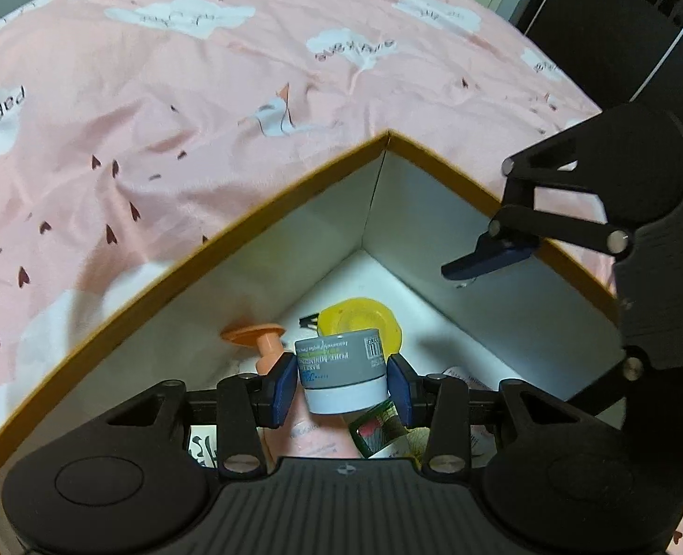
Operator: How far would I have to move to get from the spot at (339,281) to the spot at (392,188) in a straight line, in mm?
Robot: approx 80 millimetres
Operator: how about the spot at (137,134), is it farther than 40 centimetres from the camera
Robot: no
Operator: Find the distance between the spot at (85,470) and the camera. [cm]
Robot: 4.5 centimetres, roughly.
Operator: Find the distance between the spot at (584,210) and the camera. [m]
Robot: Looks like 0.275 metres.
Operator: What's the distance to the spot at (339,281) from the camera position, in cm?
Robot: Close to 25.5 centimetres.
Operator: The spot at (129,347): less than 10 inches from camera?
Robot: yes
